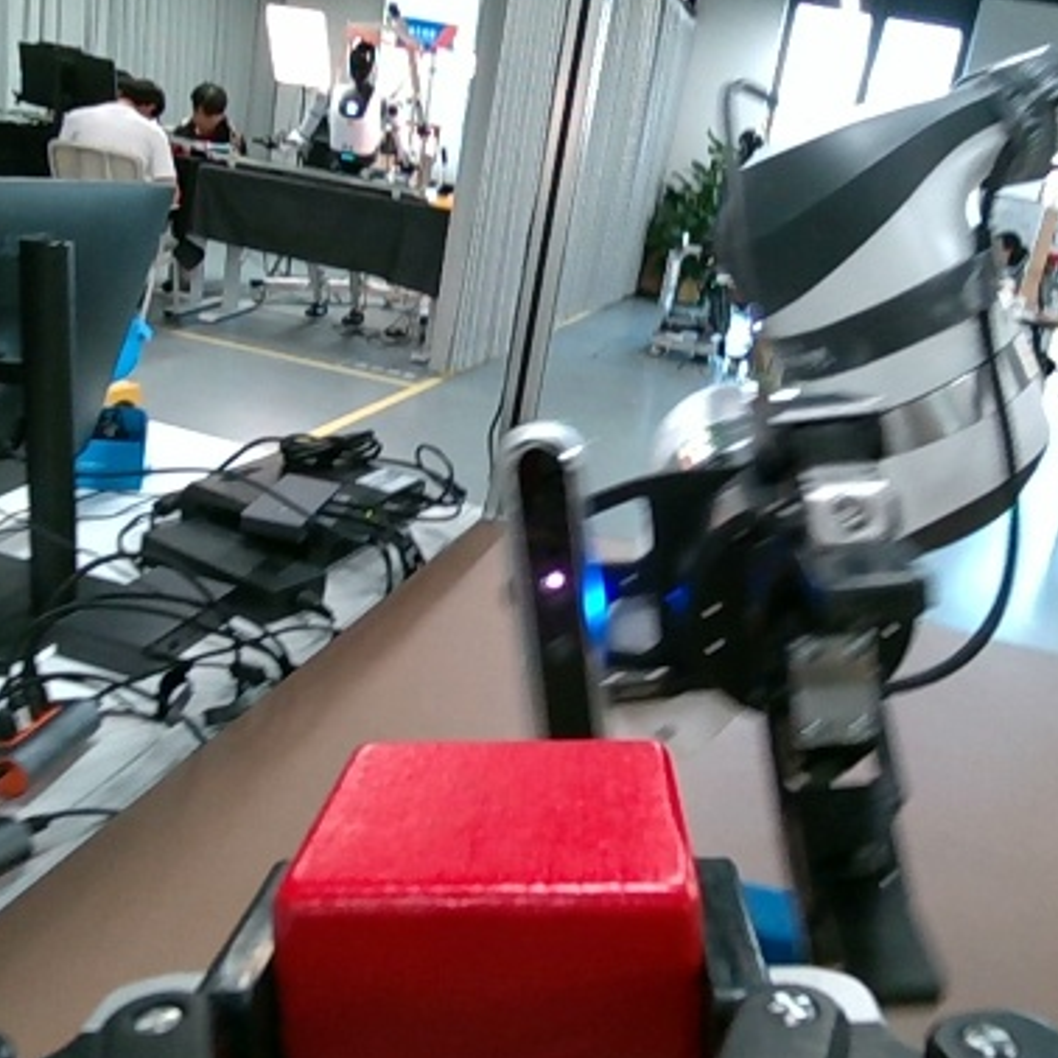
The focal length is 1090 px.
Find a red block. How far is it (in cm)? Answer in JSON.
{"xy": [488, 913], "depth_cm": 12.4}
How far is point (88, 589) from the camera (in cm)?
102.5
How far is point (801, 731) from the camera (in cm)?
38.8
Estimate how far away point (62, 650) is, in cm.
92.0
